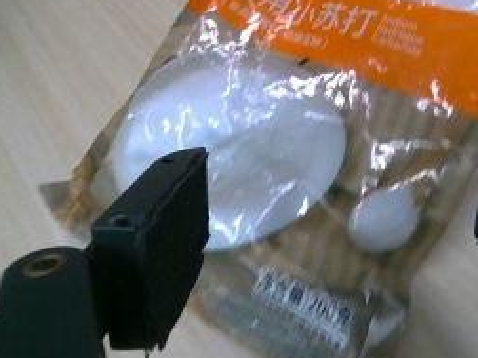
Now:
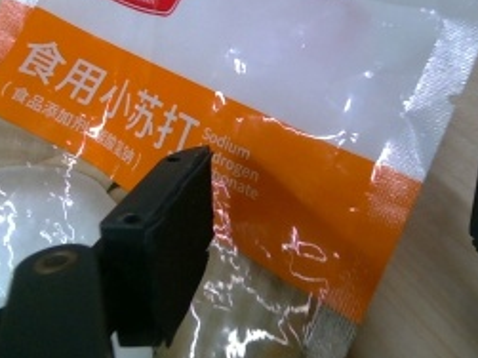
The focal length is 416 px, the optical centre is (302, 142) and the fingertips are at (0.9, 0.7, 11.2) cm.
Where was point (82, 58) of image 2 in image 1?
out of view
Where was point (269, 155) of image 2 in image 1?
[432, 24]
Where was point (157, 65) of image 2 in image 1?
out of view
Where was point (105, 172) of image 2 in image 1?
[294, 55]
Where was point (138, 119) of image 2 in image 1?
[324, 19]
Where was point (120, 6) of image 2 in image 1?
out of view
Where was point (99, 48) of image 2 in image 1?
out of view
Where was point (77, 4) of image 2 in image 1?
out of view
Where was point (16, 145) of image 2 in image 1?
[228, 37]
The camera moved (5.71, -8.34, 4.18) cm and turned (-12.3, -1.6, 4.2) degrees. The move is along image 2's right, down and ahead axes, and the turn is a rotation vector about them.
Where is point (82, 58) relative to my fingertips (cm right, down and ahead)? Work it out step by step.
Match in image 1: out of view, so can't triangulate
Depth ~ 12.8 cm
Right of the camera = (x - centre x) * depth / focal length = (82 - 302) * 12.8 / 416 = -6.8 cm
Down from the camera = (y - centre y) * depth / focal length = (58 - 142) * 12.8 / 416 = -2.6 cm
Offset = (right, down, depth) - fingertips = (-6.8, -2.6, 12.8) - (0.9, 0.7, 11.2) = (-7.7, -3.3, 1.6) cm
Between the fingers? no
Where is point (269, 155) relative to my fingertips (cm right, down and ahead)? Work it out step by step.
Match in image 1: (432, 24)
Lens distortion: small
Without the rotation = (432, 24) rotated by (12.3, 1.6, -4.2) degrees = (444, -93)
Parallax in y = -93 - 155 = -248 px
Pixels from centre = -93 - 142 = -235 px
Depth = (focal length * move down - pixels from centre * move ahead) / parallax = (416 * (-8.34) - (-235) * 4.18) / (-248) = (-3469.44 - (-982.3)) / (-248) = -2487.14 / (-248) = 10.0 cm
Right of the camera = (x - centre x) * depth / focal length = (269 - 302) * 10.0 / 416 = -0.8 cm
Down from the camera = (y - centre y) * depth / focal length = (155 - 142) * 10.0 / 416 = 0.3 cm
Offset = (right, down, depth) - fingertips = (-0.8, 0.3, 10.0) - (0.9, 0.7, 11.2) = (-1.7, -0.4, -1.2) cm
Between the fingers? yes
